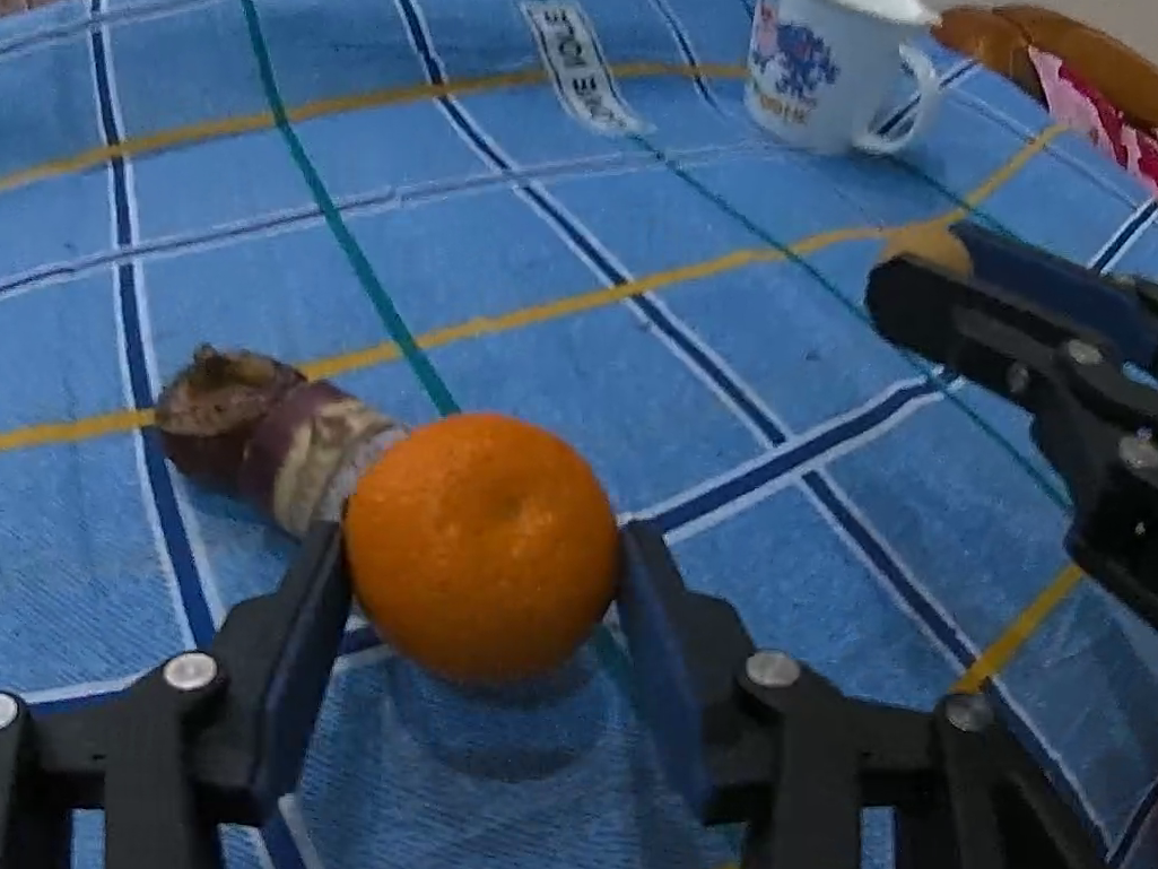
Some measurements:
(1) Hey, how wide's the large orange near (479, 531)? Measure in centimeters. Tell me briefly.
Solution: The large orange near (479, 531) measures 4.3 cm across.
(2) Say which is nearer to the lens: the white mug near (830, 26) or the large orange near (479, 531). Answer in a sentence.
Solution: Between the large orange near (479, 531) and the white mug near (830, 26), the nearer to the camera turns out to be the large orange.
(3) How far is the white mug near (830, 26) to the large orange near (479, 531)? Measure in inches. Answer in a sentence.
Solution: The white mug near (830, 26) and the large orange near (479, 531) sit about 12.3 in from each other.
